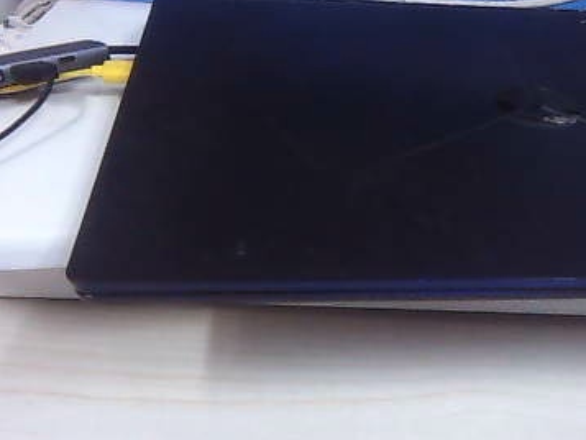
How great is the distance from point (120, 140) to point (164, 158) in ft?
0.074

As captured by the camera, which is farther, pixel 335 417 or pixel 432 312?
pixel 432 312

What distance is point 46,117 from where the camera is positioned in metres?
0.360

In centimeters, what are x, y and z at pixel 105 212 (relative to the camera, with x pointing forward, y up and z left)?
(26.7, 0.2, 6.4)

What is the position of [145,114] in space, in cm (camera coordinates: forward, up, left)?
(32.4, 4.4, 6.1)

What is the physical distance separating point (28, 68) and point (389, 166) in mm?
185

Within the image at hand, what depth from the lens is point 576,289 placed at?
0.238m

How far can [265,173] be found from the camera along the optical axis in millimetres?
287

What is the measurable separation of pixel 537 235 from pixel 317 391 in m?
0.105

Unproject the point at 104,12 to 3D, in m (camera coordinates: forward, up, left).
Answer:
(0.478, 0.125, 0.113)

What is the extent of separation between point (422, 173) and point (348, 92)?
0.073 m

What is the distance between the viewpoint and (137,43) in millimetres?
435

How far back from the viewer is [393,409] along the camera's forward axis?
28.3cm

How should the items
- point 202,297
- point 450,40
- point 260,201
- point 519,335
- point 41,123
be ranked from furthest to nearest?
1. point 450,40
2. point 41,123
3. point 519,335
4. point 260,201
5. point 202,297

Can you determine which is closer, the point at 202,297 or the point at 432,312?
the point at 202,297

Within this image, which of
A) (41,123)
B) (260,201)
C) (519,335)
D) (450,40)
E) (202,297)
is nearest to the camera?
(202,297)

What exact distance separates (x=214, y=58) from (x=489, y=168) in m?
0.151

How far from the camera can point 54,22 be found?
1.520 feet

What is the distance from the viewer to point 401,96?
0.343 m

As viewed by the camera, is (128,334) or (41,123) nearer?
(128,334)

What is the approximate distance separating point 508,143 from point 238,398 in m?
0.151

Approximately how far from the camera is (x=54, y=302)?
333mm

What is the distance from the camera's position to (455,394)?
28.8 centimetres
